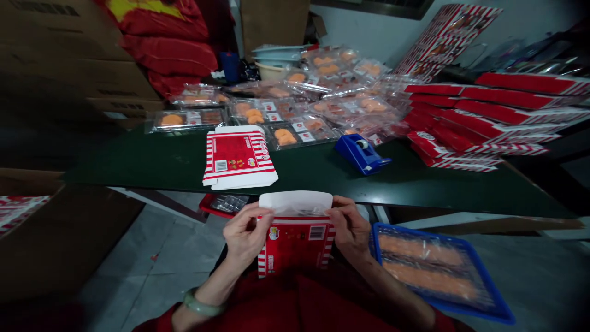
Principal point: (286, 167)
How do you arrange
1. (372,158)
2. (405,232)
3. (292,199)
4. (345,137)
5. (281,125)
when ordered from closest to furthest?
1. (292,199)
2. (372,158)
3. (345,137)
4. (281,125)
5. (405,232)

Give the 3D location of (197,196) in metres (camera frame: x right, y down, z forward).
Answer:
(-0.655, 0.278, 1.077)

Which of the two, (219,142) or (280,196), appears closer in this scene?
(280,196)

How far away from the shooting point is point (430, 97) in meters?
0.41

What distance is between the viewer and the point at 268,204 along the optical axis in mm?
248

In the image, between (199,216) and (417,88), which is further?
(199,216)

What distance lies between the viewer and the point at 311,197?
25.4cm

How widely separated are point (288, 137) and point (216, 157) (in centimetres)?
21.9

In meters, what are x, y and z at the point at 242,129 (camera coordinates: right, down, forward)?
(-0.136, -0.157, 0.452)

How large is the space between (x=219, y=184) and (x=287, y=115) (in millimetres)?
394

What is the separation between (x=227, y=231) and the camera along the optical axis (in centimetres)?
20.7

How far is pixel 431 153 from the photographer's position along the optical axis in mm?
413

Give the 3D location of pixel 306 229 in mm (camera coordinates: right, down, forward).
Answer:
(32, 132, 237)

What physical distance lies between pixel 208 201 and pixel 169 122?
633 millimetres

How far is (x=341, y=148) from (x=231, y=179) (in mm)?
322

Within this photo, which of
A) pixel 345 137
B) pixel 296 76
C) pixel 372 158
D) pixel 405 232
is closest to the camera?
pixel 372 158

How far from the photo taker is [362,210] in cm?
88.3

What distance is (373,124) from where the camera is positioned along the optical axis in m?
0.47

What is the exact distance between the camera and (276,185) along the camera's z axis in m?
0.39

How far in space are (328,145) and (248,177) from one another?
29.1cm

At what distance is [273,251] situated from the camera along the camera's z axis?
10.06 inches

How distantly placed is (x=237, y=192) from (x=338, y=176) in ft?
0.99

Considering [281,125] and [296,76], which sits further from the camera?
[296,76]
